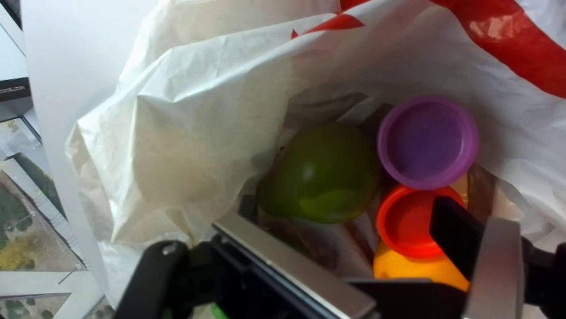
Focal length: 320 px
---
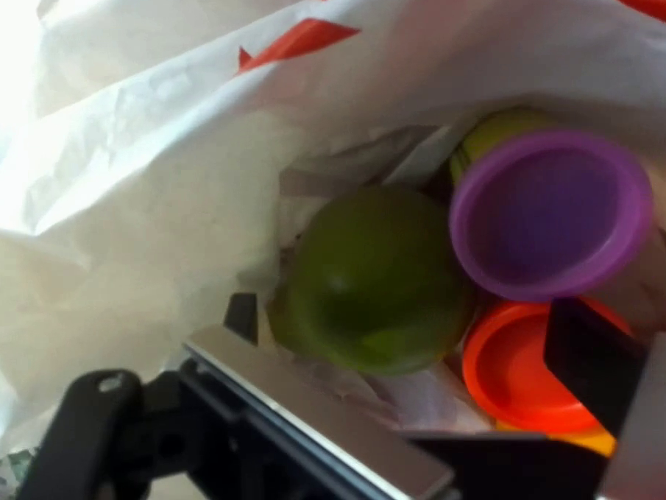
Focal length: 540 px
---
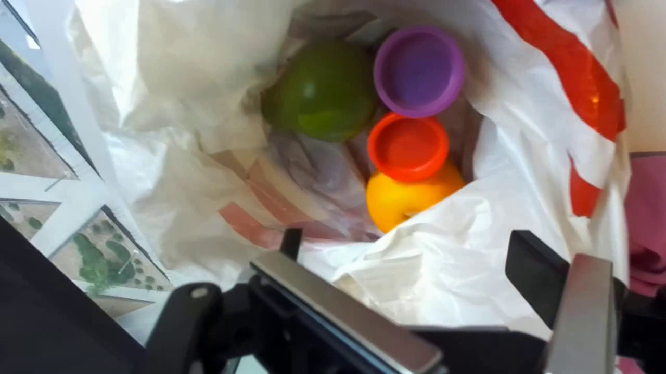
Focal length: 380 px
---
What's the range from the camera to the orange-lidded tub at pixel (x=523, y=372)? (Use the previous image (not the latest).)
173 mm

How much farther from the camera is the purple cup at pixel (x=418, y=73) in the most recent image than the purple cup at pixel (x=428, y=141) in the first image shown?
44 mm

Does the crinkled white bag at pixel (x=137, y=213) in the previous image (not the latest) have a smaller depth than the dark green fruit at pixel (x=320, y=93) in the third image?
yes

